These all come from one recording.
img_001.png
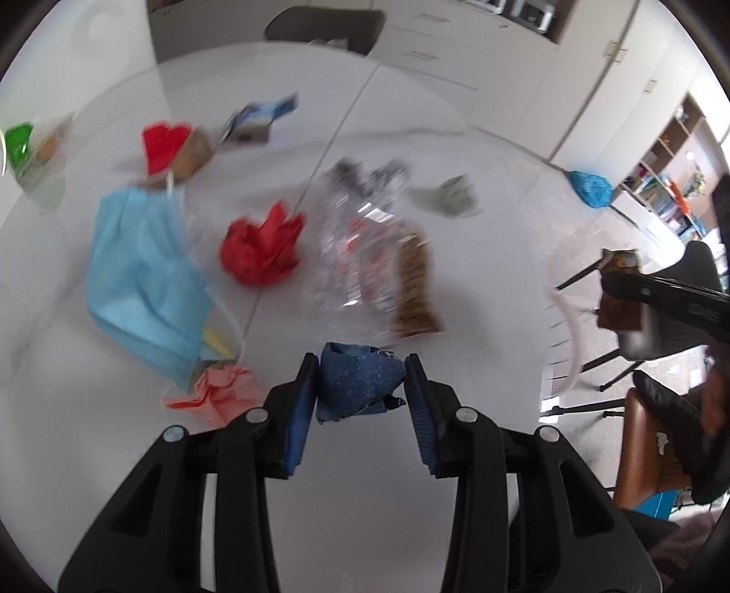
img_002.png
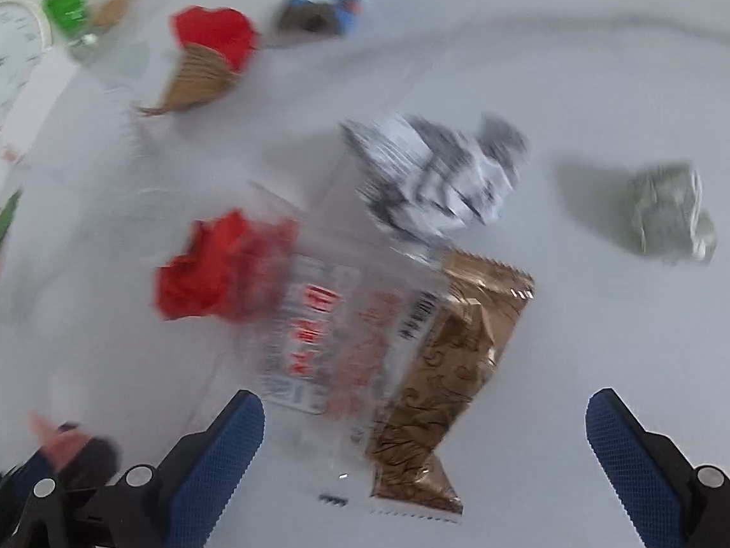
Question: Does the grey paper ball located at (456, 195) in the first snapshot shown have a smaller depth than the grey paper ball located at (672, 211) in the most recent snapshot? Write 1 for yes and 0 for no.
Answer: 0

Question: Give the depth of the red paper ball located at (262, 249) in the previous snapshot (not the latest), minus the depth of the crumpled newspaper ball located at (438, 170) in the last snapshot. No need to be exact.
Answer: 0.05 m

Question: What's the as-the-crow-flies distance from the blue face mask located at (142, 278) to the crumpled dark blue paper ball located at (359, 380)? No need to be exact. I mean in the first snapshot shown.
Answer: Approximately 0.12 m

